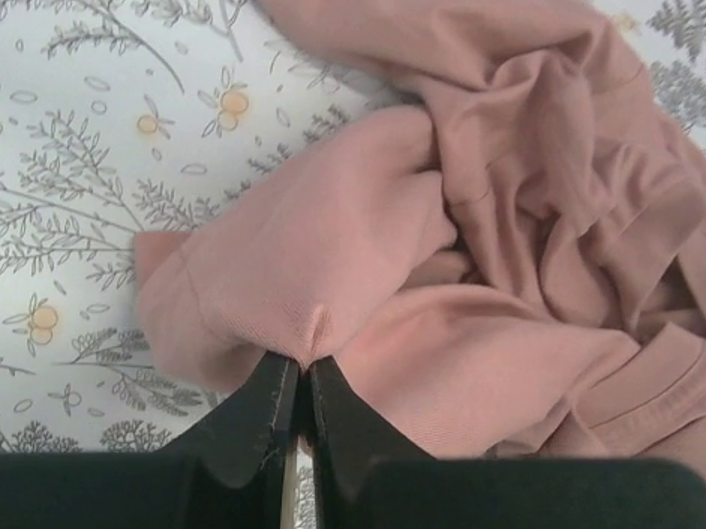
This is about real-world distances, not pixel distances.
Point (396, 98) lies at a distance from point (558, 216) of about 102 millimeters.
From the lens, point (243, 152) is about 276 millimeters away.
Point (360, 432) and point (393, 9) are 228 millimeters apart.
